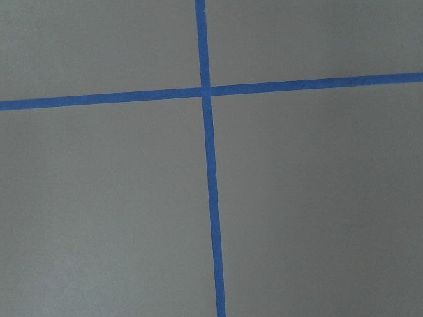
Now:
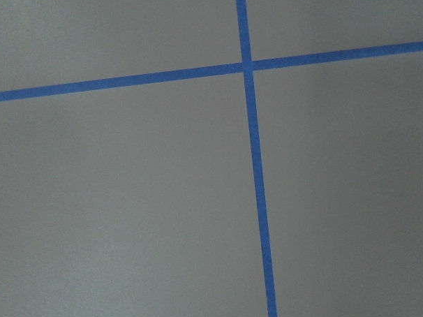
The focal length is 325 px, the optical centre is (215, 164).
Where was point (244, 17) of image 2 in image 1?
[205, 44]
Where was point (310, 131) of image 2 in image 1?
[266, 157]
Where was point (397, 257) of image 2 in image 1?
[349, 286]
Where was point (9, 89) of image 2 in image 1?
out of view
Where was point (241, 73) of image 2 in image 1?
[200, 97]
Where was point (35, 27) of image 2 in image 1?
[1, 44]
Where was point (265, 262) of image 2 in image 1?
[218, 285]
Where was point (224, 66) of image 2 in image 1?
[184, 90]
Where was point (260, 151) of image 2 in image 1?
[216, 175]
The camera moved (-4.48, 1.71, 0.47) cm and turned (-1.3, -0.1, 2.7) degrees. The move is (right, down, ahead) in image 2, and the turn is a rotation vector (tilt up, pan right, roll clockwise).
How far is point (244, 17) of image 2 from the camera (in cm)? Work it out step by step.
In image 1: (205, 44)
Lens distortion: small
With the camera's turn undone = (205, 44) rotated by (1.3, 0.1, -2.7) degrees = (200, 36)
Parallax in x = 200 - 244 = -44 px
Pixels from centre = 200 - 215 = -15 px
Depth = (focal length * move right - pixels from centre * move ahead) / parallax = (325 * (-4.48) - (-15) * 0.47) / (-44) = (-1456 - (-7.05)) / (-44) = -1448.95 / (-44) = 32.9 cm
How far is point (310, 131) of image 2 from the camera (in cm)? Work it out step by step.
In image 1: (266, 157)
Lens distortion: small
With the camera's turn undone = (266, 157) rotated by (1.3, 0.1, -2.7) degrees = (266, 147)
Parallax in x = 266 - 310 = -44 px
Pixels from centre = 266 - 215 = 51 px
Depth = (focal length * move right - pixels from centre * move ahead) / parallax = (325 * (-4.48) - 51 * 0.47) / (-44) = (-1456 - 23.97) / (-44) = -1479.97 / (-44) = 33.6 cm
